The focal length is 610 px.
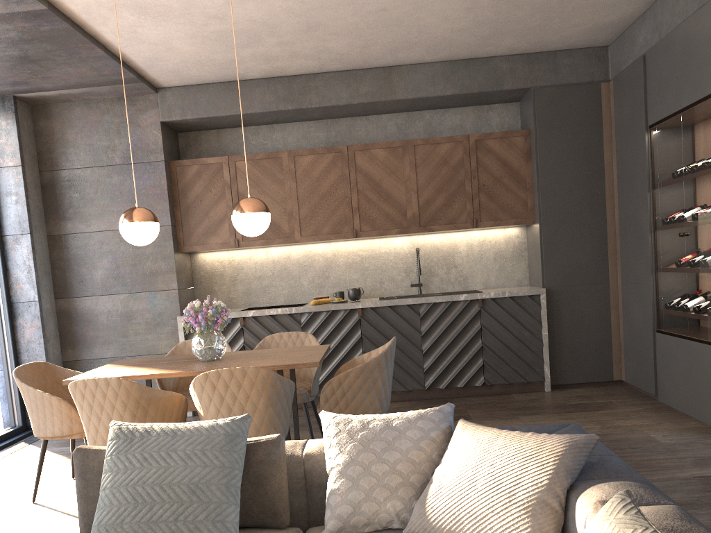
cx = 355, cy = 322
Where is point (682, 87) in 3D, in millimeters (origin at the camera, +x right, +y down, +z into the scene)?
(2262, -1627, 4245)

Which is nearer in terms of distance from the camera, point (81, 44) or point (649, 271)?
point (81, 44)

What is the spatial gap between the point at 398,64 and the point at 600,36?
1.72 meters

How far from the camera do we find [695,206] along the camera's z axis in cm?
421

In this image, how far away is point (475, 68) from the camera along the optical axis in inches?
216

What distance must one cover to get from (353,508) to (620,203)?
4.42 metres

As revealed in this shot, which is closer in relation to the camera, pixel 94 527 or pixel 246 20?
pixel 94 527

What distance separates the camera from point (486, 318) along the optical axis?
562 cm

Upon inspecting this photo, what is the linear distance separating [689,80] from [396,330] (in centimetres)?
295

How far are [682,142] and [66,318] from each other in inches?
214

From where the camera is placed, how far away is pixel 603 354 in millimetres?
5667

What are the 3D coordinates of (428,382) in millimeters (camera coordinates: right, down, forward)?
(673, 558, 5691)

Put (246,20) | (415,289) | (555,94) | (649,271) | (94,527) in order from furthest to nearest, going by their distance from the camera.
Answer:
(415,289) > (555,94) > (649,271) > (246,20) > (94,527)

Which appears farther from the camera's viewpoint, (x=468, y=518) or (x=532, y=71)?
(x=532, y=71)

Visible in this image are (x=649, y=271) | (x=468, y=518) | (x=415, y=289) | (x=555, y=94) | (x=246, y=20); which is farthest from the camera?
(x=415, y=289)

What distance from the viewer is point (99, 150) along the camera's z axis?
5696 mm

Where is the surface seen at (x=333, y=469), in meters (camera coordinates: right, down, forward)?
(-0.08, 0.52, 2.16)

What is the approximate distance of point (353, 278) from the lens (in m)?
6.20

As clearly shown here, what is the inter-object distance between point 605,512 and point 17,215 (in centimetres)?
564

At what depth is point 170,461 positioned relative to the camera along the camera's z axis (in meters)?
2.08

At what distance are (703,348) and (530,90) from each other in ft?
9.08

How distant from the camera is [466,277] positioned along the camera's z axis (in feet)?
20.2

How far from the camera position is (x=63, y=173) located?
5728 mm
